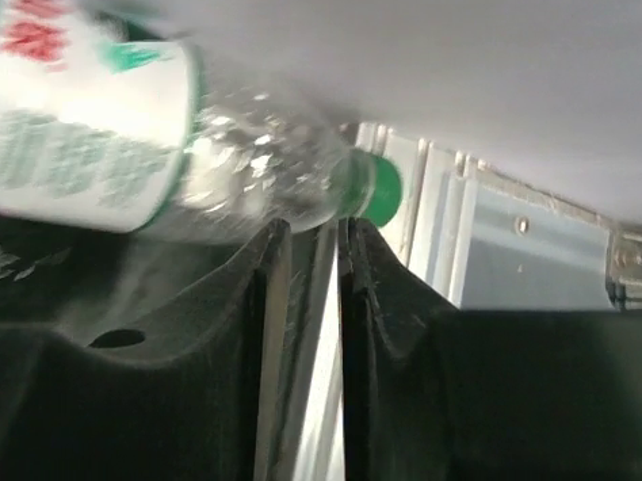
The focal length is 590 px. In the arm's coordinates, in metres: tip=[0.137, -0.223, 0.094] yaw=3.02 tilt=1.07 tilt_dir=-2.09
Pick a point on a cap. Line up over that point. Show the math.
Cap: at (378, 186)
Spot straight below the gripper: (179, 220)
Gap right in the picture ≈ 0.068 m
Gap up in the picture ≈ 0.013 m
Picture right, in the arm's axes = (cos(yaw), sin(yaw)) = (cos(3.02), sin(3.02)) = (-0.993, 0.121)
Picture up, in the arm's axes = (-sin(yaw), cos(yaw)) = (-0.121, -0.993)
Move = gap right × picture right + gap up × picture up = 0.068 × (-0.993, 0.121) + 0.013 × (-0.121, -0.993) = (-0.069, -0.005) m
New position = tip + move = (0.137, -0.223) + (-0.069, -0.005) = (0.068, -0.228) m
Distance to move = √((-0.069)² + (-0.005)²) = 0.069 m
Lined up already (within 0.02 m)? 0.069 ≥ 0.02, so no
